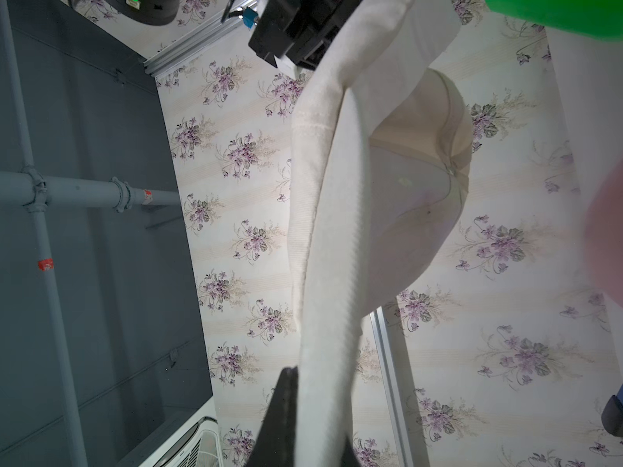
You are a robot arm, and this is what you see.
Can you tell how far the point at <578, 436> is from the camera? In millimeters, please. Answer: I'd say 509 millimeters.
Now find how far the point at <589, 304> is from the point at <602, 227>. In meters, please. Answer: 0.345 meters
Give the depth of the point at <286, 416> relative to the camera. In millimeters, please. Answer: That's 70 millimeters.
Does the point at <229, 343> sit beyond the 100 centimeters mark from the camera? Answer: no
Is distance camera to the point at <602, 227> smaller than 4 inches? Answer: no
